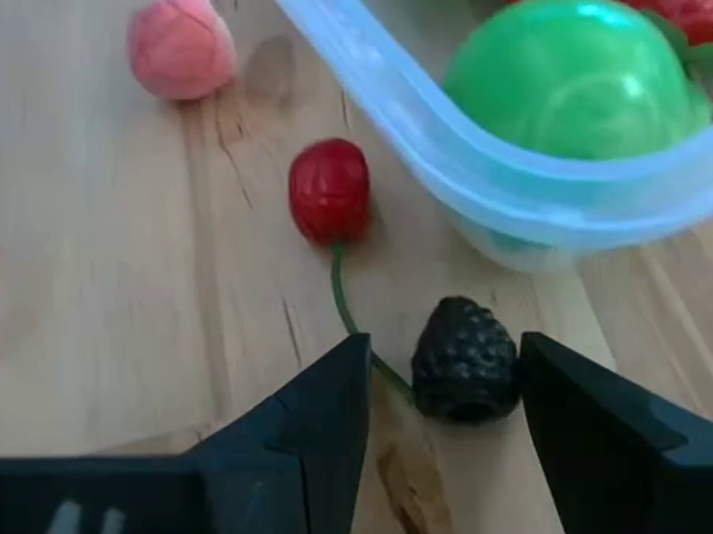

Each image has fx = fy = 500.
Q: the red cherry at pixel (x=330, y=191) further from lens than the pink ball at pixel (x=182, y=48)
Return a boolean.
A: False
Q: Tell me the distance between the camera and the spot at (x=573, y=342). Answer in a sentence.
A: The camera depth at the spot at (x=573, y=342) is 4.3 in.
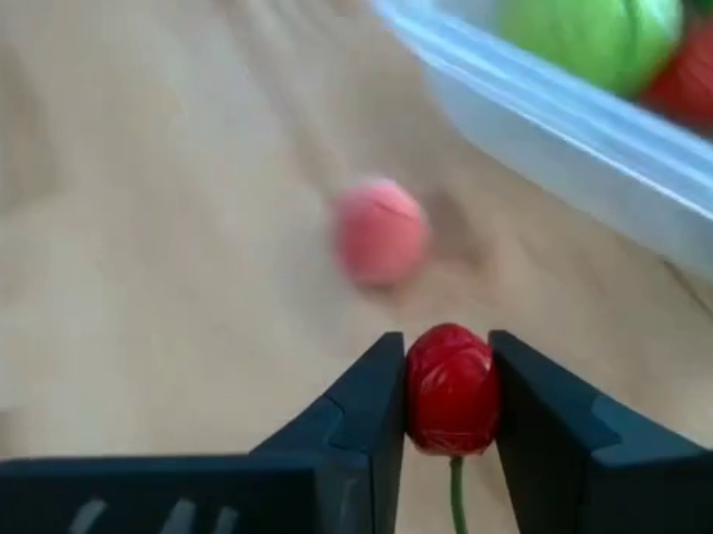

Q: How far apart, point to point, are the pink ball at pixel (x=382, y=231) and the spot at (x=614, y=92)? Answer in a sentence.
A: In the real scene, the pink ball at pixel (x=382, y=231) and the spot at (x=614, y=92) are separated by 3.1 in, point to point.
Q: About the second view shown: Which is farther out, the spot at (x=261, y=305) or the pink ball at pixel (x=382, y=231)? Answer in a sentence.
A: Between the spot at (x=261, y=305) and the pink ball at pixel (x=382, y=231), the object deeper in the scene is the spot at (x=261, y=305).
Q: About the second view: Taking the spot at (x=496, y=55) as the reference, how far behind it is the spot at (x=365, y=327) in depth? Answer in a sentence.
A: From the camera, the spot at (x=365, y=327) is more distant than the spot at (x=496, y=55) by 1.2 in.
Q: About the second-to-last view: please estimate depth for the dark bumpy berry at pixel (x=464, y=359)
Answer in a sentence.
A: The camera sees the dark bumpy berry at pixel (x=464, y=359) at a depth of 4.0 in.
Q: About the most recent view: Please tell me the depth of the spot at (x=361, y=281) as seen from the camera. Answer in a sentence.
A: Seen from the camera, the spot at (x=361, y=281) lies at a depth of 5.8 in.
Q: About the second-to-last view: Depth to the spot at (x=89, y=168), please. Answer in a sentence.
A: From the lens, the spot at (x=89, y=168) is about 6.1 in away.
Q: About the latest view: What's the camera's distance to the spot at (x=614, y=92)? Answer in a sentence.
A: As far as I can tell, the spot at (x=614, y=92) is 5.4 in from the camera.
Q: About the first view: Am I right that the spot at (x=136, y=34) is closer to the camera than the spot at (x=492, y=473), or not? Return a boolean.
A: False
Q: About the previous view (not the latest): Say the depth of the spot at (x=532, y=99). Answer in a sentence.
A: The spot at (x=532, y=99) is at a depth of 3.2 in.
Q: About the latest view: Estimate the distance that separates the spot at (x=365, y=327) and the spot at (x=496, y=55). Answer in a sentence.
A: The spot at (x=496, y=55) lies at a distance from the spot at (x=365, y=327) of about 3.4 in.
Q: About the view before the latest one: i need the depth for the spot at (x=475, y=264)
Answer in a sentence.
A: The image puts the spot at (x=475, y=264) at a depth of 4.8 in.
